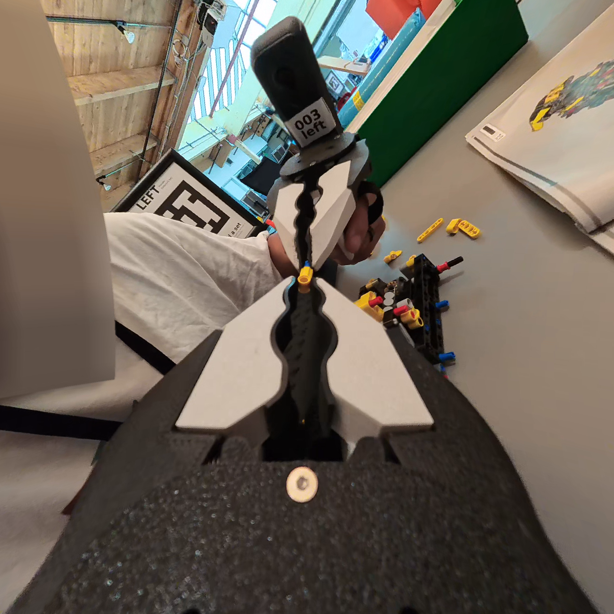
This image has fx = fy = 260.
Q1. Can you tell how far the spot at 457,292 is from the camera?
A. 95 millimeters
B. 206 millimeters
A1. B. 206 millimeters

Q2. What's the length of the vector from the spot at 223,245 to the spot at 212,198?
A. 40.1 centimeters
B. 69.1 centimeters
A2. A. 40.1 centimeters

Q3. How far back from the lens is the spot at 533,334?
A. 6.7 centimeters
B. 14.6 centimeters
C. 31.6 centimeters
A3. B. 14.6 centimeters

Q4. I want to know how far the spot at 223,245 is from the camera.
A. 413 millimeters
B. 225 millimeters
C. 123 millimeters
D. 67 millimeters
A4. A. 413 millimeters

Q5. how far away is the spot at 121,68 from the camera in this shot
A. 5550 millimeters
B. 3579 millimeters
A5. B. 3579 millimeters

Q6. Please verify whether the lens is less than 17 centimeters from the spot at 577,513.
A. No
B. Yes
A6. B. Yes

